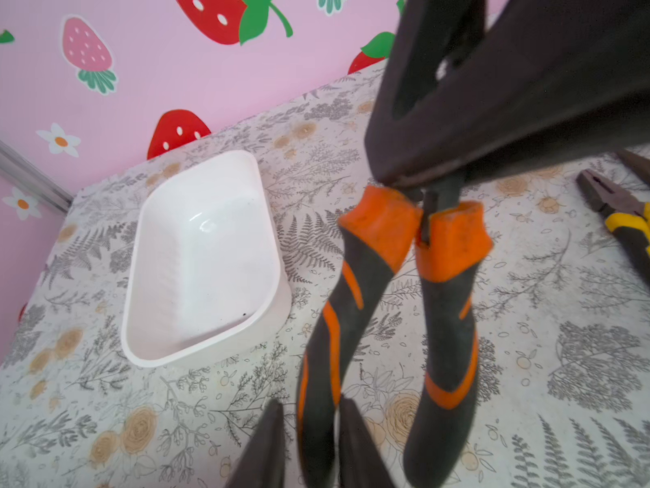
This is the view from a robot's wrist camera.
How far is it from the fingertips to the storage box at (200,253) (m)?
about 0.31 m
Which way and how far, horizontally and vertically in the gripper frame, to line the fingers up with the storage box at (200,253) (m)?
0.15 m to the left / 0.07 m down
